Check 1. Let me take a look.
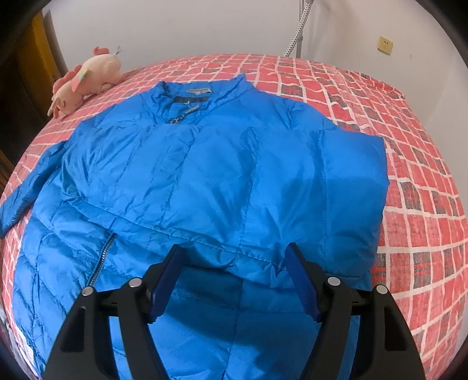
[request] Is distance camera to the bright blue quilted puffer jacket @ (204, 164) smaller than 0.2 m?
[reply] yes
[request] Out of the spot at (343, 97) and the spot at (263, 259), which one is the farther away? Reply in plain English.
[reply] Between the spot at (343, 97) and the spot at (263, 259), the one lying at greater depth is the spot at (343, 97).
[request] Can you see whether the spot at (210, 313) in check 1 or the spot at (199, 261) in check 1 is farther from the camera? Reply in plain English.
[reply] As for the spot at (210, 313) in check 1 and the spot at (199, 261) in check 1, the farther away is the spot at (199, 261) in check 1.
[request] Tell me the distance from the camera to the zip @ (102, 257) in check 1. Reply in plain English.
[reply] The distance between the lens and the zip @ (102, 257) in check 1 is 0.126 m.
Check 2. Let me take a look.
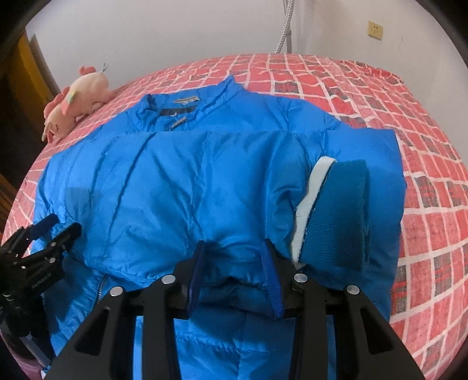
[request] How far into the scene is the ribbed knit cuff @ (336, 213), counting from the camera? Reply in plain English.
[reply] The ribbed knit cuff @ (336, 213) lies at roughly 0.092 m from the camera.
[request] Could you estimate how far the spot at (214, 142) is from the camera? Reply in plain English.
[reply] The camera is separated from the spot at (214, 142) by 0.138 m.
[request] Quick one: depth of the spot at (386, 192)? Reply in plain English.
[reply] The camera sees the spot at (386, 192) at a depth of 0.089 m.
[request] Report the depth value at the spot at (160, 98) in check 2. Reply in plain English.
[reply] The range from the camera to the spot at (160, 98) in check 2 is 0.268 m.
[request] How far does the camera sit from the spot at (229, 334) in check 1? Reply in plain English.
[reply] The depth of the spot at (229, 334) in check 1 is 0.091 m.
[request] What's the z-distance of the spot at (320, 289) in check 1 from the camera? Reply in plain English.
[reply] The distance between the lens and the spot at (320, 289) in check 1 is 0.069 m.
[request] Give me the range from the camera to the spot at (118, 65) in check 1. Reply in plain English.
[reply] The camera's distance to the spot at (118, 65) in check 1 comes out to 0.397 m.
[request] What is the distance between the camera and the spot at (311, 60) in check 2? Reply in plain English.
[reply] The image puts the spot at (311, 60) in check 2 at a depth of 0.348 m.
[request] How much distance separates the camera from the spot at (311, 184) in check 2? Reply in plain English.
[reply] The spot at (311, 184) in check 2 is at a depth of 0.105 m.
